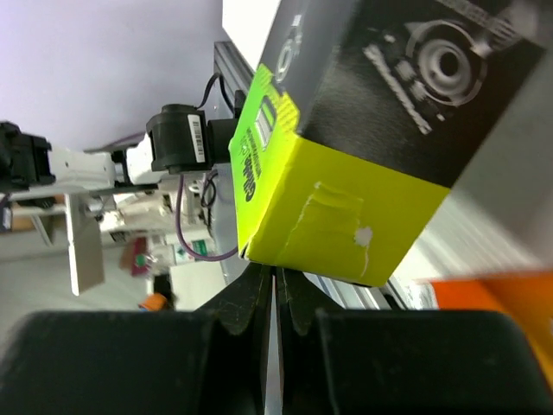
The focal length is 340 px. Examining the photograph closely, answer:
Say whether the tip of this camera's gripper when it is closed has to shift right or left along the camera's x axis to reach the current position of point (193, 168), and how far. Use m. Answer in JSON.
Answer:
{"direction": "left", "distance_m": 0.101}

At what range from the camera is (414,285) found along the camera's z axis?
0.686ft

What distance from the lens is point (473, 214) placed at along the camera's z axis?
0.547ft

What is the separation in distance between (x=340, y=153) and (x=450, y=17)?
40 mm

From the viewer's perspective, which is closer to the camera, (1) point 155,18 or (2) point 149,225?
(1) point 155,18

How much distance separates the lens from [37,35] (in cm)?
55.8

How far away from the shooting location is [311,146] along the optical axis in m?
0.090

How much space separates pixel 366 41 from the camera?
8.0 centimetres

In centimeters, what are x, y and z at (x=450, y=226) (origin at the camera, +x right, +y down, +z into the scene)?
(9.4, 1.1, 18.1)

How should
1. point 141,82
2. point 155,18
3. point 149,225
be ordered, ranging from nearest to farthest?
1. point 155,18
2. point 141,82
3. point 149,225

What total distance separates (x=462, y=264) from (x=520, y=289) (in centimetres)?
4.9

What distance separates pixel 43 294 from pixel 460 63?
10.180ft

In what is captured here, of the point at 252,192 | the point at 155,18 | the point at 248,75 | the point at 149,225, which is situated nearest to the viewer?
the point at 252,192

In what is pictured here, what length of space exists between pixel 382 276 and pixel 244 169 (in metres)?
0.068

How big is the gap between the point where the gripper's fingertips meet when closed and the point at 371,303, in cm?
13.5

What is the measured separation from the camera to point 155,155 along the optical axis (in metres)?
0.435

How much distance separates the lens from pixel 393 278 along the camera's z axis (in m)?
0.230

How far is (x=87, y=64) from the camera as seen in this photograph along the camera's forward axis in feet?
2.015

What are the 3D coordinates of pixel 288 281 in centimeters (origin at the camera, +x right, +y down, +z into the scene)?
(0.4, 2.2, 10.1)

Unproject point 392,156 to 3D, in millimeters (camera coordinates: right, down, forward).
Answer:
(32, -14, 92)

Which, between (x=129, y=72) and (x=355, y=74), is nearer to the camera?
(x=355, y=74)

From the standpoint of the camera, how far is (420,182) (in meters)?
0.096

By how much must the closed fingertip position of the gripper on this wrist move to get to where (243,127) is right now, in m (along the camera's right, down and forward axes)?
(-0.012, -0.056, 0.010)

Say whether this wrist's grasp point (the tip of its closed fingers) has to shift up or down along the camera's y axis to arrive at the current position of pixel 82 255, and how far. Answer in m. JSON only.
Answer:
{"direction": "down", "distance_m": 0.114}

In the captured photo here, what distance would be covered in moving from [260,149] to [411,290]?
0.145m

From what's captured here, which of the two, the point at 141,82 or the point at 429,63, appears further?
the point at 141,82
